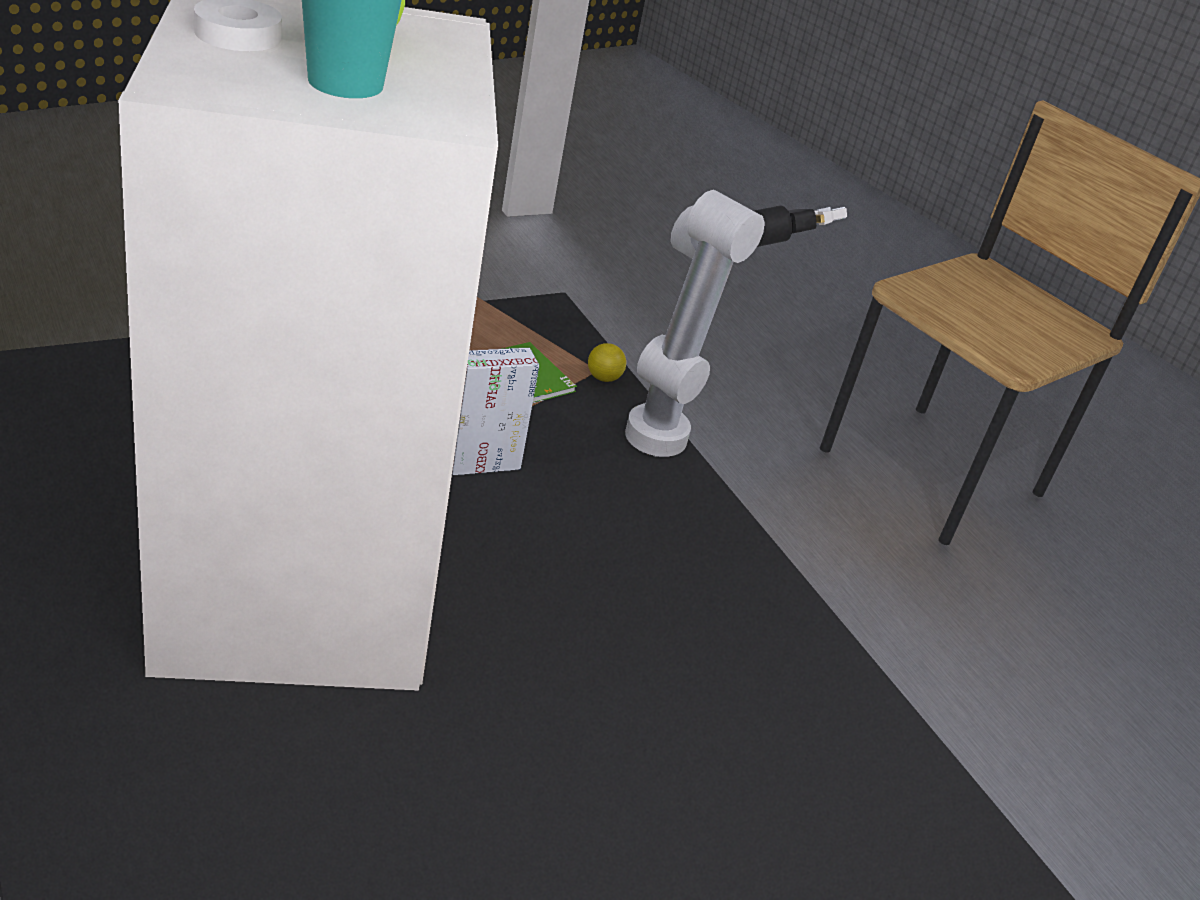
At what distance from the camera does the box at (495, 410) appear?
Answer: 1.61 m.
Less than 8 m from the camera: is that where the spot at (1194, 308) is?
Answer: Yes.
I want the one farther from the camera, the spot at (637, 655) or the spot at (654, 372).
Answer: The spot at (654, 372).
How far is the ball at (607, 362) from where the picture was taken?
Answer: 1.85 m.
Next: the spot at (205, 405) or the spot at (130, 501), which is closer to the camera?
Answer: The spot at (205, 405).
